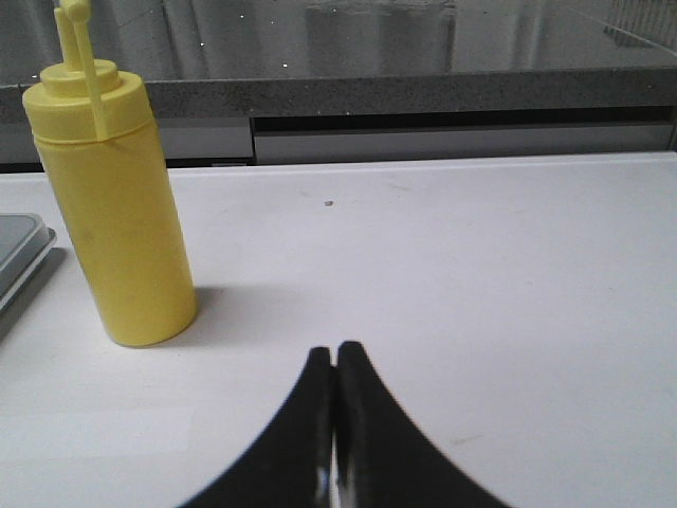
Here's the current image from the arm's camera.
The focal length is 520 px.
**Question:** How far does the point at column 675, row 254 sit from the point at column 635, row 417?
[1] 186 mm [2] 51 mm [3] 78 mm [4] 121 mm
**Answer:** 1

**Question:** If I'm looking through this camera, how far away is the point at column 635, row 417?
[1] 285 mm [2] 169 mm
**Answer:** 1

**Question:** If I drew a straight line from the point at column 117, row 143 to the point at column 110, row 459, how long would it be?
[1] 257 mm [2] 164 mm [3] 633 mm [4] 404 mm
**Answer:** 2

